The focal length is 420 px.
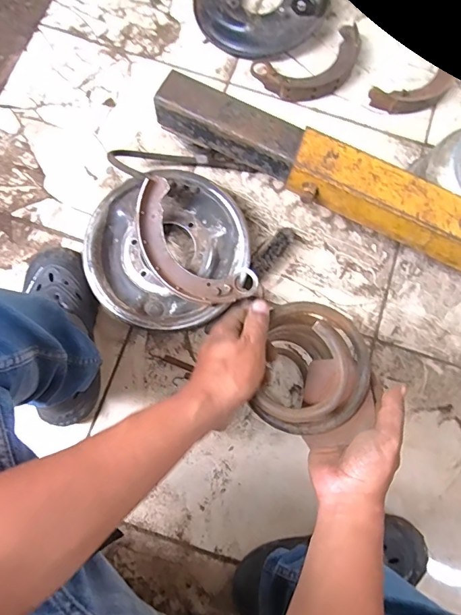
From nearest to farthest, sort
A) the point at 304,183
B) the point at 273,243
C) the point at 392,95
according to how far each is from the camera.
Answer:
the point at 304,183 → the point at 273,243 → the point at 392,95

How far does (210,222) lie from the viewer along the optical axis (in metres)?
0.70

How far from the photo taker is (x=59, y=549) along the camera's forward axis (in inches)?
10.24

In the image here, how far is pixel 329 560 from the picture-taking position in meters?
0.33

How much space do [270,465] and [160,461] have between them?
391mm

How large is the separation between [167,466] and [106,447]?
56mm

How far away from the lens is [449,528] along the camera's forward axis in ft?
2.11

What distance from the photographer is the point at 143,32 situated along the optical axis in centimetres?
83.3

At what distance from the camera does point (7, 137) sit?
2.551 ft

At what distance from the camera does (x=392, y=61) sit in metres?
0.83

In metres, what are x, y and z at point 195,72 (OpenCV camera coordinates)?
(-0.069, -0.461, 0.815)

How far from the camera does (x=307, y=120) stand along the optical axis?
806 millimetres

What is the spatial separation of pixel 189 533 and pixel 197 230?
0.48 meters

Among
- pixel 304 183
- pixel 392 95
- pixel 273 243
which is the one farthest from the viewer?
pixel 392 95

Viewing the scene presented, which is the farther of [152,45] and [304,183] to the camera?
[152,45]

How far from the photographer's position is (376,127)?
0.80 metres

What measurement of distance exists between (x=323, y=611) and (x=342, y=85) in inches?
33.00

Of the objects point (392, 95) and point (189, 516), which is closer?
point (189, 516)

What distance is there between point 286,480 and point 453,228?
0.45 m

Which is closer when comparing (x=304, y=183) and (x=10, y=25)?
(x=304, y=183)

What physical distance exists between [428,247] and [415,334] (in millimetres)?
168

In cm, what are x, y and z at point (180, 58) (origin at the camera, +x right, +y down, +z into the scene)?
(-9.9, -49.5, 82.6)

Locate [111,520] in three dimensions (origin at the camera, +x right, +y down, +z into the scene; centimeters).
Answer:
(-8.4, 15.0, 29.3)
